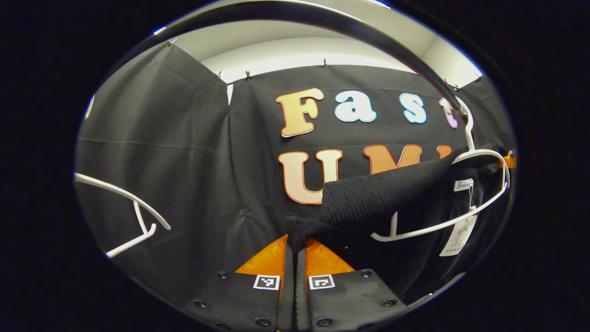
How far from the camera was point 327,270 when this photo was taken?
7.3cm

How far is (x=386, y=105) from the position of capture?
0.683 m

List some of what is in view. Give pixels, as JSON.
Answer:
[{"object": "garment", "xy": [382, 189]}, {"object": "hanger", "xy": [472, 152]}]

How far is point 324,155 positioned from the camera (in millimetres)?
743

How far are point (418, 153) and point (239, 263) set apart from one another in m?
1.195

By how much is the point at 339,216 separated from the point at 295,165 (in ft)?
2.162

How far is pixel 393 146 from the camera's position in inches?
25.13

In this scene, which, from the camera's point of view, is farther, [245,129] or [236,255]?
[245,129]

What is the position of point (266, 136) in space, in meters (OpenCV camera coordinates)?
(-0.170, -0.200, 0.825)

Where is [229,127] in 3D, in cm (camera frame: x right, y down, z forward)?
(-41.7, -28.0, 83.1)

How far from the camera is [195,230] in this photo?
51.0 centimetres

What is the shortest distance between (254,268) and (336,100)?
903 mm

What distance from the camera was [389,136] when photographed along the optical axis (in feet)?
2.156

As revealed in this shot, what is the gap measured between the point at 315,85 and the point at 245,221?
102.9 cm

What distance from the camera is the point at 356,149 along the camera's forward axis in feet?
2.311

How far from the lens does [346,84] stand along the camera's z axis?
0.770 meters
